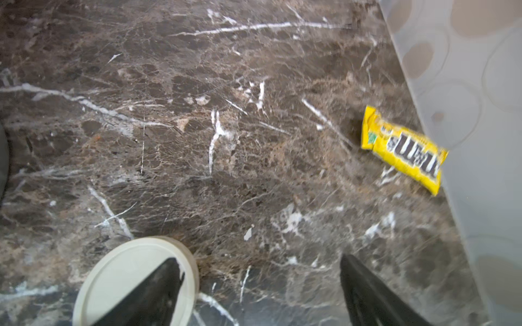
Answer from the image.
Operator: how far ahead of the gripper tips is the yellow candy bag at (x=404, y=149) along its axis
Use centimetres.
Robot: About 13.4 centimetres.
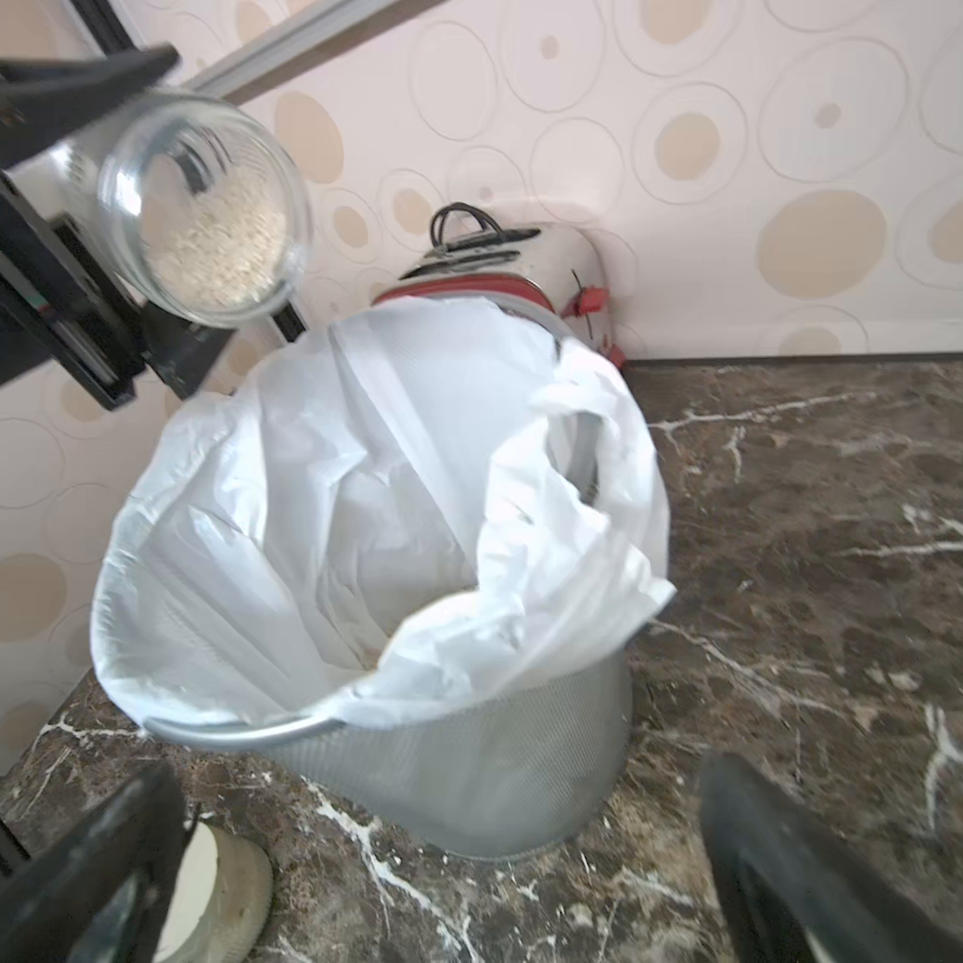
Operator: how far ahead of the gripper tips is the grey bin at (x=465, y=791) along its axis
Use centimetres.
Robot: About 12.8 centimetres.
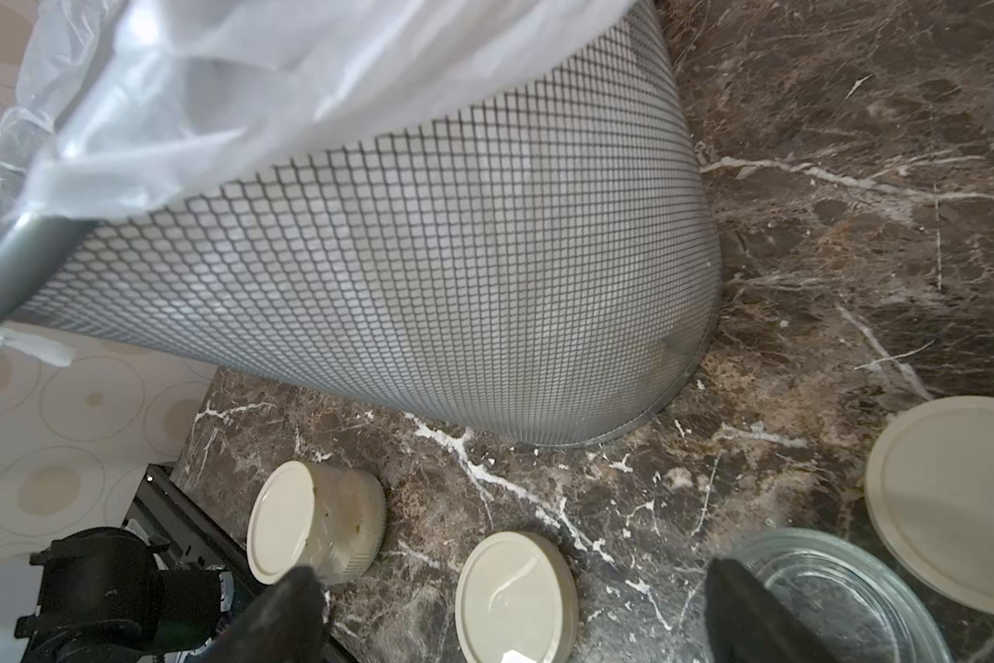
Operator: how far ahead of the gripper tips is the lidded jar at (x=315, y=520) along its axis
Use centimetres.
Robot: About 17.2 centimetres.
